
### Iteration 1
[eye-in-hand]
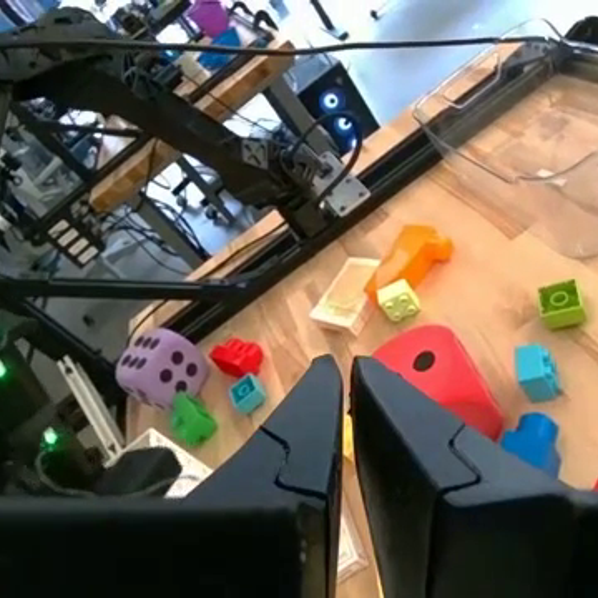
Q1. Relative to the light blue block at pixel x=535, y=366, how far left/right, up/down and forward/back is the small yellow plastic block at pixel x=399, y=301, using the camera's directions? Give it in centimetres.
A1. left 7.5 / up 4.6 / forward 14.4


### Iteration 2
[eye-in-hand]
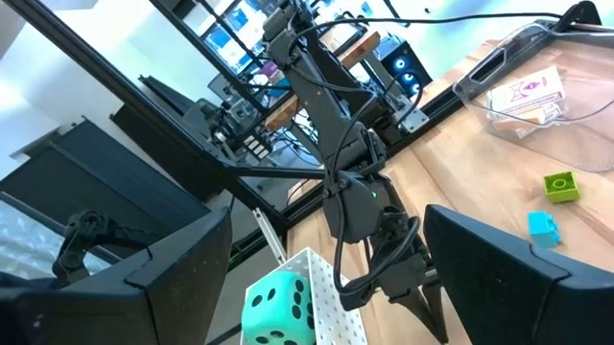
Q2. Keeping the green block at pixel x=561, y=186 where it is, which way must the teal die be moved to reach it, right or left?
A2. right

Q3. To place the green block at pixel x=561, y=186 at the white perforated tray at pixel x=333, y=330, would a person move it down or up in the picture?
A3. down

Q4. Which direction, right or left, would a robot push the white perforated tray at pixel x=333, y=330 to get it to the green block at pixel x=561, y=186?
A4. right

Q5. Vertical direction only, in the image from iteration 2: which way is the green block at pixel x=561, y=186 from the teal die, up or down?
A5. up

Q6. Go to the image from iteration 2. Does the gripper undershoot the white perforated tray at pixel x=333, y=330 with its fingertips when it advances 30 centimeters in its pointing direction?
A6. No

